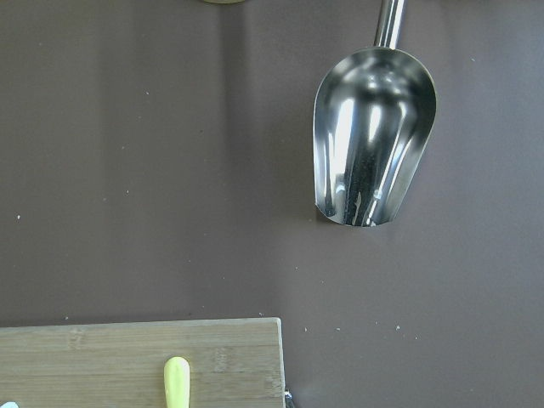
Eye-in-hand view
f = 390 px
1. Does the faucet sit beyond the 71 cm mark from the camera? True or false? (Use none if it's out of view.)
none
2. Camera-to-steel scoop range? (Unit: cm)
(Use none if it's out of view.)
~33.0 cm
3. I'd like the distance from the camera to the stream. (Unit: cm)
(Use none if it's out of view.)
none
